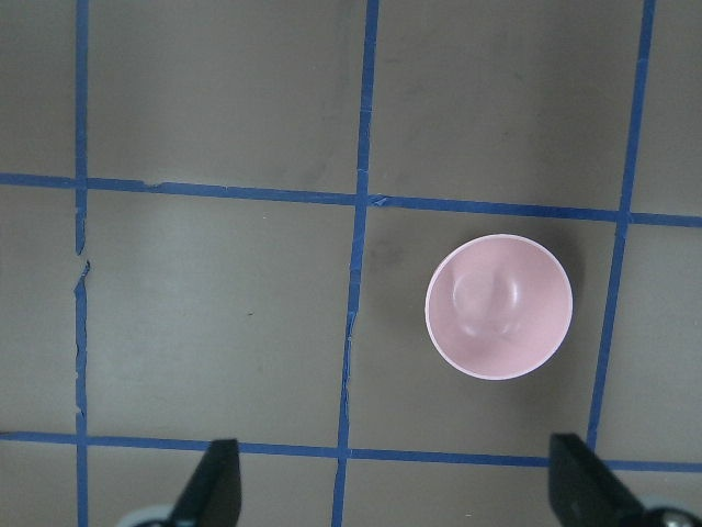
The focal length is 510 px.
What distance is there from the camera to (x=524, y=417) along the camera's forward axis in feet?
1.58

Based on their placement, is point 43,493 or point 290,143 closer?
point 290,143

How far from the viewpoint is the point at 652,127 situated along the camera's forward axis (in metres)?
0.45

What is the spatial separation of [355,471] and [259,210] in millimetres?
262

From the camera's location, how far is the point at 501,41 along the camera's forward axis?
0.43 m

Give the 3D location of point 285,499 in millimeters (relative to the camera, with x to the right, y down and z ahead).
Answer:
(-64, 224, 487)

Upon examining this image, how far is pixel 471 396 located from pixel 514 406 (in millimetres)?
43

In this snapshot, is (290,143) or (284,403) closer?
(290,143)

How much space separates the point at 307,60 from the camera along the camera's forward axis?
43.0 centimetres

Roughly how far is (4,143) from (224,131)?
188 millimetres

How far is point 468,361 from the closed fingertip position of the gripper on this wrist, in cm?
28.1

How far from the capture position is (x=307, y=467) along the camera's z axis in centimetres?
48.3

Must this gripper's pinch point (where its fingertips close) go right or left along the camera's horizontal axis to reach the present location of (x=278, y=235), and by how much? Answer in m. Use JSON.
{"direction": "left", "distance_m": 0.078}

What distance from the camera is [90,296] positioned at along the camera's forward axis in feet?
1.49

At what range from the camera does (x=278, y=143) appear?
0.44m

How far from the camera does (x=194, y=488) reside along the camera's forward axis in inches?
4.63

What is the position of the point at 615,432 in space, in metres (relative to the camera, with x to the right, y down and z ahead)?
(0.252, 0.159, 0.486)

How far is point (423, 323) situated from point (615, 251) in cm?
18.5

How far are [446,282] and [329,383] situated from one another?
0.14m

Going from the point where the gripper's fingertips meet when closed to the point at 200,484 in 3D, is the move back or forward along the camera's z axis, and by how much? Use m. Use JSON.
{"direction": "back", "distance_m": 0.041}

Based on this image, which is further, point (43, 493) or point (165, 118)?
point (43, 493)

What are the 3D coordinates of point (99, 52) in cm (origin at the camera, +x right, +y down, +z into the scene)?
(-21.2, -17.9, 42.5)

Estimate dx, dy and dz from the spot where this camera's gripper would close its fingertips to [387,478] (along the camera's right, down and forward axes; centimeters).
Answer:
(2.2, 14.6, 32.6)

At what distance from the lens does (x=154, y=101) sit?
0.43 m

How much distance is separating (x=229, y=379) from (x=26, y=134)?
0.901ft
